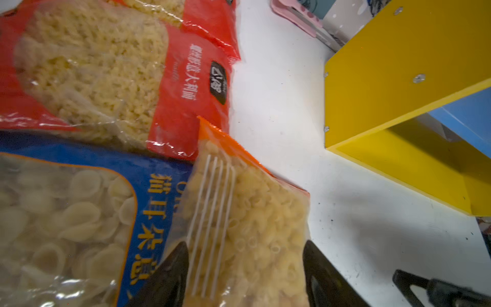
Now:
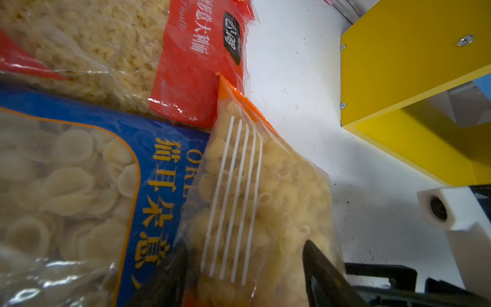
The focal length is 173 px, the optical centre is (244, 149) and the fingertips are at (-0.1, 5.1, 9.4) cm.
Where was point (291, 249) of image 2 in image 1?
[259, 267]
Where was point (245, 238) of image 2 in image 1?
[215, 260]
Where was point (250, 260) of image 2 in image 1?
[218, 279]
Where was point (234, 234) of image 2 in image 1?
[206, 258]
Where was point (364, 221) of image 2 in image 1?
[349, 238]
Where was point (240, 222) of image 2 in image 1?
[211, 247]
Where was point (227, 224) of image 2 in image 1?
[199, 249]
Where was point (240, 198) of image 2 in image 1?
[212, 226]
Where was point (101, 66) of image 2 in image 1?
[108, 118]
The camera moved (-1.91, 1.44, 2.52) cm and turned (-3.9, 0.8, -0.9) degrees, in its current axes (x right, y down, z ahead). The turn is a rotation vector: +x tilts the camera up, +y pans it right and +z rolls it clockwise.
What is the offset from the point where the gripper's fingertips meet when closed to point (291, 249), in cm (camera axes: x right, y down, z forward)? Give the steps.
In image 1: (259, 267)
Lens distortion: small
With the camera's turn undone = (259, 267) rotated by (3.9, -0.8, 0.9) degrees = (254, 251)
Parallax in x = 254 - 291 = -37 px
Pixels from centre = 254 - 244 = 10 px
Depth = (focal length · move right - pixels from centre · move ahead) / parallax = (173 · (-1.91) - 10 · 2.52) / (-37) = (-330.43 - 25.2) / (-37) = -355.63 / (-37) = 9.6 cm
Right of the camera ≈ 2.6 cm
Down from the camera ≈ 5.2 cm
Offset = (right, down, depth) - fingertips = (2.6, 5.2, 9.6) - (-0.1, 5.1, 9.4) = (2.7, 0.1, 0.2) cm
Between the fingers? maybe
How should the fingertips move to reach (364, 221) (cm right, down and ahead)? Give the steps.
In image 1: (349, 238)
Lens distortion: small
With the camera's turn undone = (349, 238) rotated by (3.9, -0.8, 0.9) degrees = (341, 224)
Parallax in x = 341 - 364 = -23 px
Pixels from centre = 341 - 244 = 97 px
Depth = (focal length · move right - pixels from centre · move ahead) / parallax = (173 · (-1.91) - 97 · 2.52) / (-23) = (-330.43 - 244.44) / (-23) = -574.87 / (-23) = 25.0 cm
Right of the camera ≈ 17.4 cm
Down from the camera ≈ 9.7 cm
Offset = (right, down, depth) - fingertips = (17.4, 9.7, 25.0) - (-0.1, 5.1, 9.4) = (17.5, 4.6, 15.6) cm
Between the fingers? no
